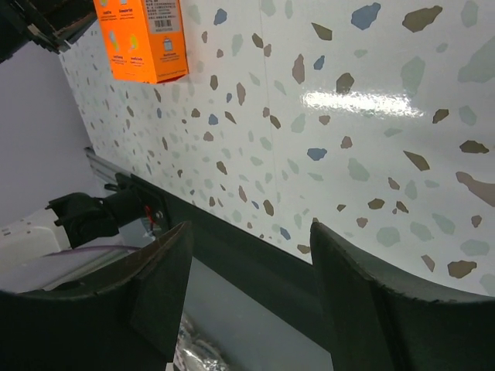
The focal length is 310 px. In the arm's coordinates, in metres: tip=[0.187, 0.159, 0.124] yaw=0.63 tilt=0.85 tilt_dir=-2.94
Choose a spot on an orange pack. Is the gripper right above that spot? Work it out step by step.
Orange pack: at (141, 30)
Where the gripper would land: (367, 155)
Gap right in the picture ≈ -0.218 m
Gap up in the picture ≈ 0.071 m
Picture right, in the arm's axes = (cos(yaw), sin(yaw)) = (cos(0.63), sin(0.63)) = (0.808, 0.589)
Picture up, in the arm's axes = (-sin(yaw), cos(yaw)) = (-0.589, 0.808)
Move = gap right * picture right + gap up * picture up = -0.218 * (0.808, 0.589) + 0.071 * (-0.589, 0.808) = (-0.218, -0.071) m
Goal = tip + move = (0.187, 0.159) + (-0.218, -0.071) = (-0.031, 0.088) m
Distance to move = sqrt((-0.218)^2 + (-0.071)^2) = 0.229 m
Lined up (within 0.02 m)? 0.229 >= 0.02, so no
